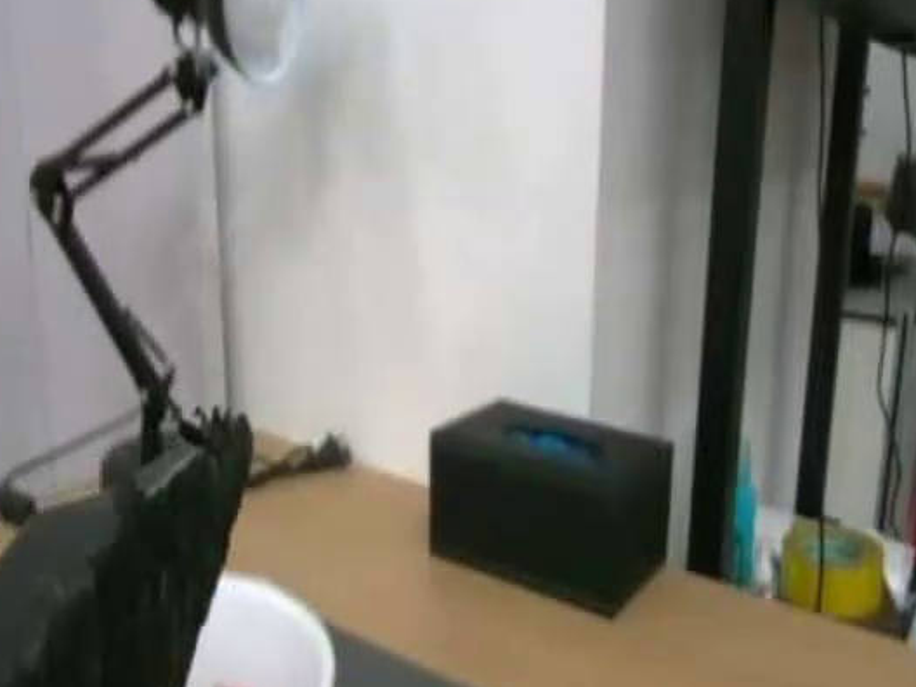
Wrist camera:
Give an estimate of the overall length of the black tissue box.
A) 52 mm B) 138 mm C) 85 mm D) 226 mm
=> D
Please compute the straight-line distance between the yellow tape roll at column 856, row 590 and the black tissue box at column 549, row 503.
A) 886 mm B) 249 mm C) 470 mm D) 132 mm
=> C
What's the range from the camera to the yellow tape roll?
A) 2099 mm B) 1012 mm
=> B
